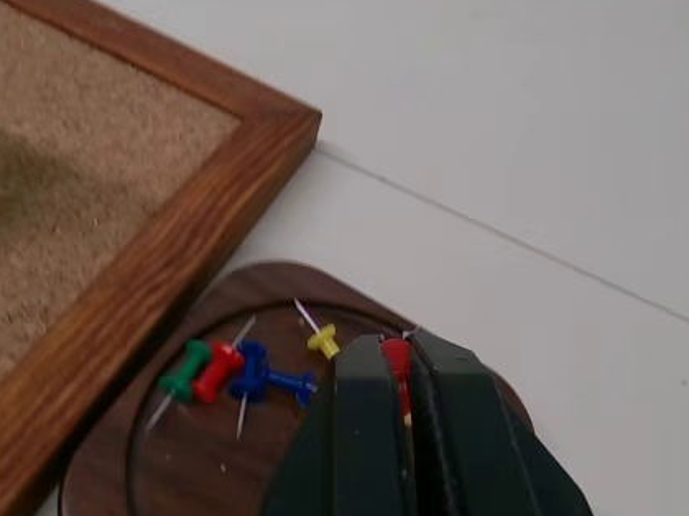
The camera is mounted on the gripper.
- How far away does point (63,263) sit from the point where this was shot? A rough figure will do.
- 15 centimetres
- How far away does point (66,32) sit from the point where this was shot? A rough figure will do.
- 20 centimetres
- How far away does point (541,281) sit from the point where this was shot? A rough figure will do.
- 21 centimetres
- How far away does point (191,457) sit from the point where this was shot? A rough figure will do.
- 13 centimetres
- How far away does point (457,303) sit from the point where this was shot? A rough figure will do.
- 19 centimetres
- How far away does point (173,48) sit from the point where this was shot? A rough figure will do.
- 21 centimetres
